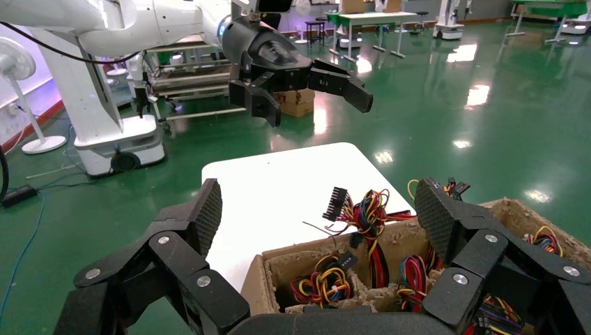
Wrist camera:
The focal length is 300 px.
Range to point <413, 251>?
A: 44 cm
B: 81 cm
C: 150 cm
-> A
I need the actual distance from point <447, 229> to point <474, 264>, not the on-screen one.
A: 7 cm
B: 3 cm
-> B
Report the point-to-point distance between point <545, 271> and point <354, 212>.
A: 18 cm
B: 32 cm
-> B
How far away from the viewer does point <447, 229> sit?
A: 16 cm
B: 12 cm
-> B
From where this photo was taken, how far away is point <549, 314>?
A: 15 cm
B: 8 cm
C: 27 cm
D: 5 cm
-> B
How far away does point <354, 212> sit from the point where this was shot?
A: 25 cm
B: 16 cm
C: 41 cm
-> C
